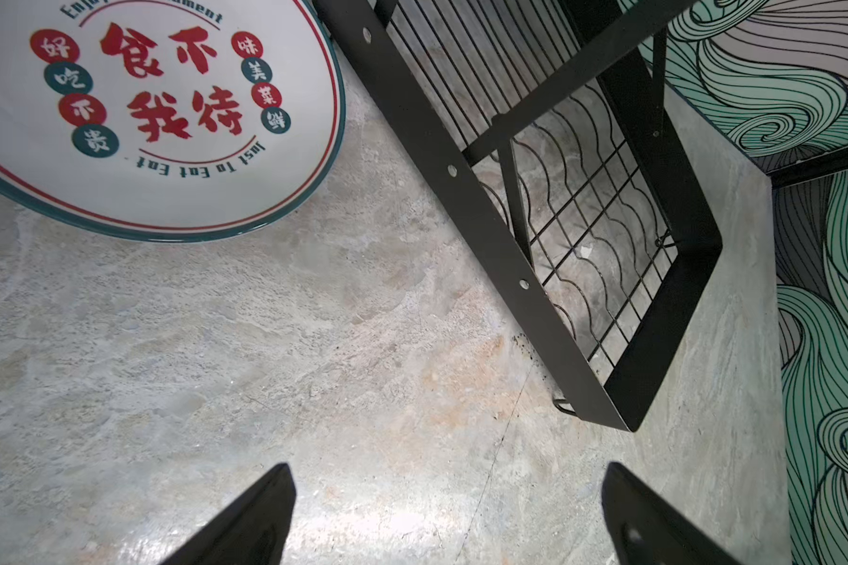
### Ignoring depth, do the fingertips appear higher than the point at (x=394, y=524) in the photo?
yes

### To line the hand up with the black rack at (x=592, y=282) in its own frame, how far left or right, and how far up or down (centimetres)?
right 17.0 cm and down 6.9 cm

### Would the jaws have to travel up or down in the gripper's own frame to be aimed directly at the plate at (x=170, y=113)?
up

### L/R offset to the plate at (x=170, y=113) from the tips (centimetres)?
left 16.7 cm

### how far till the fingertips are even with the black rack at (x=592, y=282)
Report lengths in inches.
about 10.8 in

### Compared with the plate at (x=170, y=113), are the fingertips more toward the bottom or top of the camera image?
bottom

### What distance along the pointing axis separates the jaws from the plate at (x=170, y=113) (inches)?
about 6.4 in

